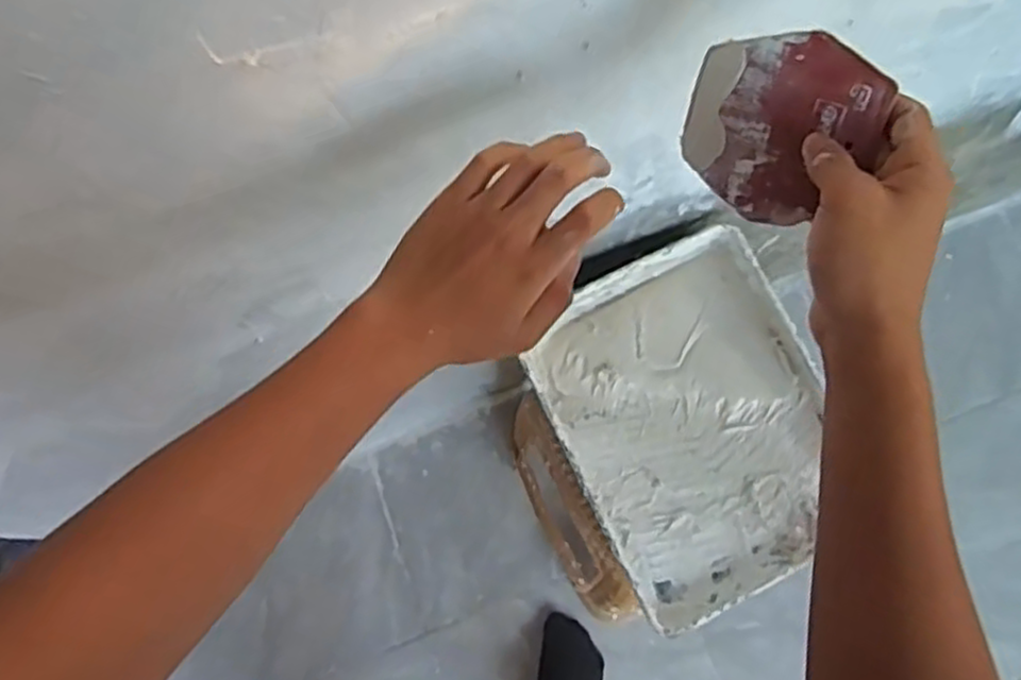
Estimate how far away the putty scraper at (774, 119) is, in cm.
41.4
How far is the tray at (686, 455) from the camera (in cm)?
85.2
